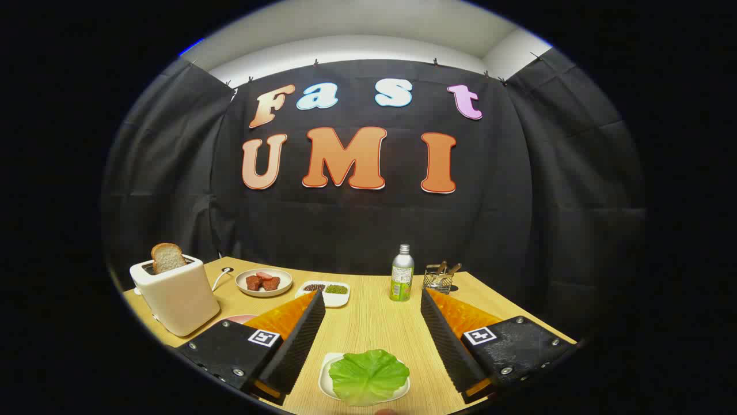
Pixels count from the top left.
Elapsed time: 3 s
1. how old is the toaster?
The photo doesn't show how old the toaster is.
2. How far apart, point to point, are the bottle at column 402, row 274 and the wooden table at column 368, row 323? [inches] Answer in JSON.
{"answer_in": 7.1}
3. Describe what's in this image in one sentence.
A fisheye view of a light wooden table with a white toaster holding bread, dishes of food, a bottle and a leafy green in a dish between two gripper jaws, with colorful letters reading "Fast UMI" on a black curtain behind.
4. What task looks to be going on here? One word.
Cooking
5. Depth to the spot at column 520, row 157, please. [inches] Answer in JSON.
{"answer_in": 26.2}
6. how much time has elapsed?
3 seconds
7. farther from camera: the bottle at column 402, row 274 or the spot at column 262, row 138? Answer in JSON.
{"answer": "spot at column 262, row 138"}
